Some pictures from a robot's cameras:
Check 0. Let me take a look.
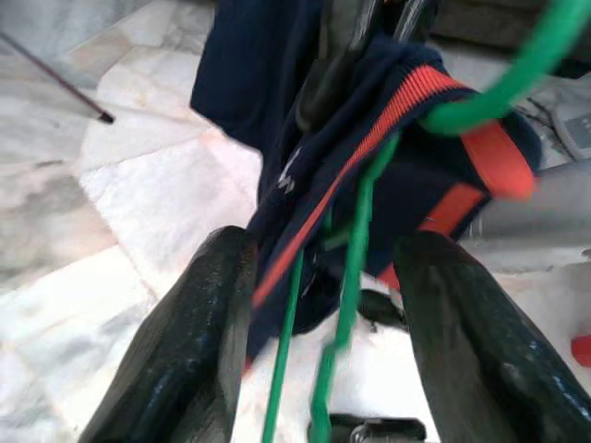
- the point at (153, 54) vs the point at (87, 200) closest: The point at (87, 200).
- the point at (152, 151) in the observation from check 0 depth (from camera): 988 millimetres.
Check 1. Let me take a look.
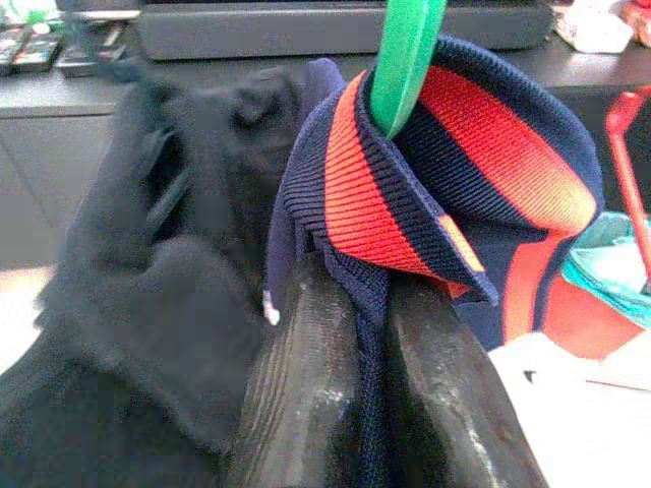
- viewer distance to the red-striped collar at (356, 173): 62 millimetres.
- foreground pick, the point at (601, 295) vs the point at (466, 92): The point at (466, 92).
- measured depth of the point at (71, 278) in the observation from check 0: 847 millimetres.
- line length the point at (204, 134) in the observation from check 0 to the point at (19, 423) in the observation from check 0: 757 millimetres.
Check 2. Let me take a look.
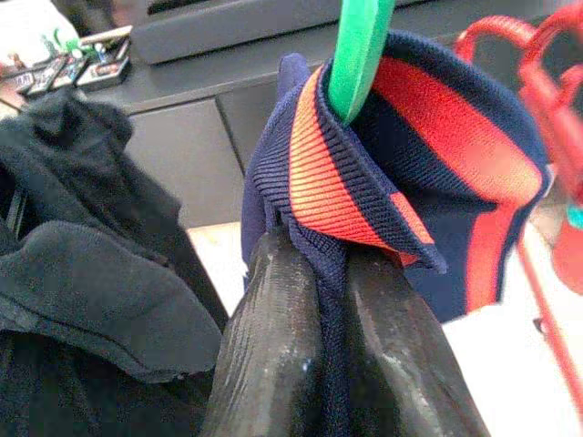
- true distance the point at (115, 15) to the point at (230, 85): 398 millimetres.
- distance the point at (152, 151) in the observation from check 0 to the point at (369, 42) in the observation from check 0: 963 millimetres.
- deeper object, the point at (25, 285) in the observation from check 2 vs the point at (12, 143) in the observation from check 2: The point at (12, 143) in the observation from check 2.
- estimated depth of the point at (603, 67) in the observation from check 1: 780 millimetres.
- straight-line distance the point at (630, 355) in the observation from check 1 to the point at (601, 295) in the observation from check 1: 298 millimetres.
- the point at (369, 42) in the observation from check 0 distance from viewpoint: 129 millimetres.
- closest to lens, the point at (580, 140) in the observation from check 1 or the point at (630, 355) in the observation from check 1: The point at (580, 140) in the observation from check 1.
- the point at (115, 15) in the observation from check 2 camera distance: 811 millimetres.
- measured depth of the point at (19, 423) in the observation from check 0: 732 millimetres.
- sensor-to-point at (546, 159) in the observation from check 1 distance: 73 millimetres.
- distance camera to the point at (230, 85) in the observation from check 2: 642 millimetres.
